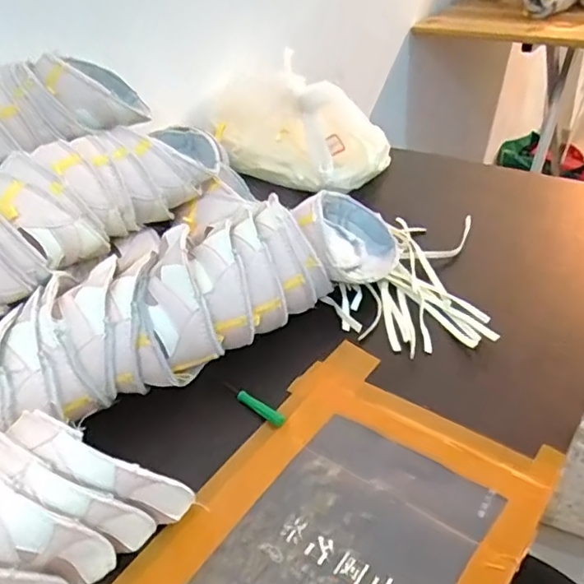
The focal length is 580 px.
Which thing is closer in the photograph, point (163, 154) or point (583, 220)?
point (163, 154)

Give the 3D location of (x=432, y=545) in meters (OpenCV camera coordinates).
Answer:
(0.091, 0.164, 0.375)

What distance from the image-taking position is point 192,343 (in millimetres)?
478

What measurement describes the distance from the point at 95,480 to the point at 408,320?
310 mm

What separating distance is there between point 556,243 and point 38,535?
1.984ft

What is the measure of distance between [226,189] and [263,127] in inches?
11.85

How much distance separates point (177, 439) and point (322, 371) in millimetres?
187

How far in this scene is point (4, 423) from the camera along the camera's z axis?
0.41m

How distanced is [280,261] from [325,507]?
21.2cm

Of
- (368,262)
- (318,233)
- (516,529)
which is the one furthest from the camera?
(368,262)

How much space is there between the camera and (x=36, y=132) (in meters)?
0.54

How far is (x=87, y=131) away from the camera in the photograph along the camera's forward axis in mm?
574

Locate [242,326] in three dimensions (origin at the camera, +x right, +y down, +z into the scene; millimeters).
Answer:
(-43, 29, 495)

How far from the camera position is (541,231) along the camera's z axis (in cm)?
67.9

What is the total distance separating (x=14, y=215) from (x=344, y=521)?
0.34 m

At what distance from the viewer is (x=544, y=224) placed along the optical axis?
26.61 inches

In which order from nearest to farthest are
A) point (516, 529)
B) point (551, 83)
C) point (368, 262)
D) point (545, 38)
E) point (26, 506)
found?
point (26, 506)
point (516, 529)
point (368, 262)
point (545, 38)
point (551, 83)

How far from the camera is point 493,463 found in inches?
16.29

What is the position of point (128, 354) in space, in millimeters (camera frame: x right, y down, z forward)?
(-129, 49, 456)

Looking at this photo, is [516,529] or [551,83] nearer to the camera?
[516,529]

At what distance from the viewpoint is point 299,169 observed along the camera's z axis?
0.78m

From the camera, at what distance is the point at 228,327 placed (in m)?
0.49

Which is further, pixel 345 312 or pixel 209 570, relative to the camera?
pixel 345 312
